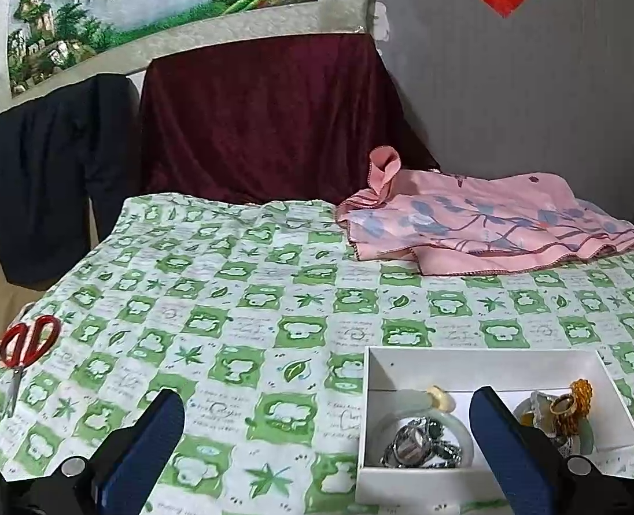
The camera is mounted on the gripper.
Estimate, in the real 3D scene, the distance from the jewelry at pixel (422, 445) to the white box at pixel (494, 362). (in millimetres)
80
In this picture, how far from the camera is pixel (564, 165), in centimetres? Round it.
68
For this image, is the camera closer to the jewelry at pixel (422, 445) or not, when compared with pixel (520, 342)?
Yes.
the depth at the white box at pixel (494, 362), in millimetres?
222
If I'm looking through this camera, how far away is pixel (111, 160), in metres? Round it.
0.69
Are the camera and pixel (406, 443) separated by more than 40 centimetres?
No.
